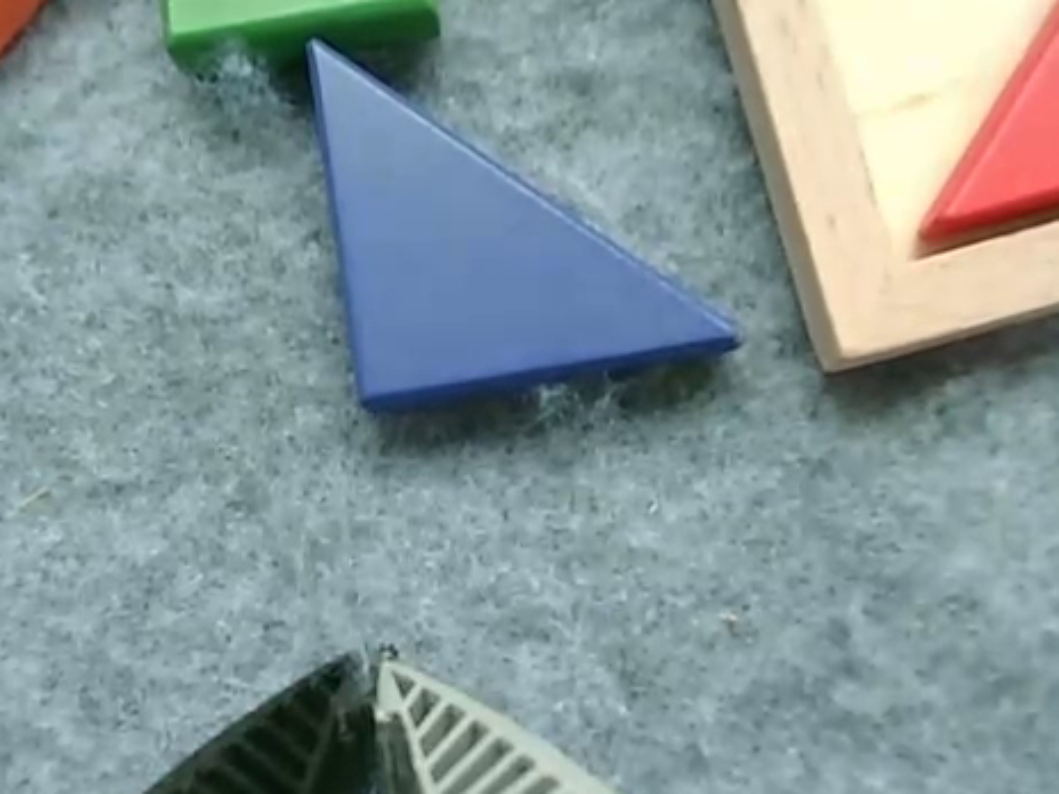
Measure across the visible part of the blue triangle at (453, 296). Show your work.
Physical span ≈ 3.3 cm
Edge pixels: (377, 410), (528, 187)
Span in pixels = √((528 - 377)² + (410 - 187)²) = 269 px
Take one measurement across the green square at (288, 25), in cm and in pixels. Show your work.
Physical span ≈ 3.5 cm
Edge pixels: (165, 25), (439, 25)
Span in pixels = 439 - 165 = 274 px
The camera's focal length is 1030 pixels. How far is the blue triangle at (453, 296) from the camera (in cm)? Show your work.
Distance = focal length × physical span / span in pixels = 1030 × 3.3 / 269 = 12.6 cm
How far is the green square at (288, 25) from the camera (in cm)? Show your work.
Distance = focal length × physical span / span in pixels = 1030 × 3.5 / 274 = 13.2 cm
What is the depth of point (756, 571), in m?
0.131
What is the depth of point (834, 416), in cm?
13.1
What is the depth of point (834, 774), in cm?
12.8
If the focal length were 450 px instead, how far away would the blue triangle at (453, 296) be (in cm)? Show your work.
Distance = focal length × physical span / span in pixels = 450 × 3.3 / 269 = 5.5 cm
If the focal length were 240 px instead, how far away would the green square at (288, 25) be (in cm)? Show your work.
Distance = focal length × physical span / span in pixels = 240 × 3.5 / 274 = 3.1 cm
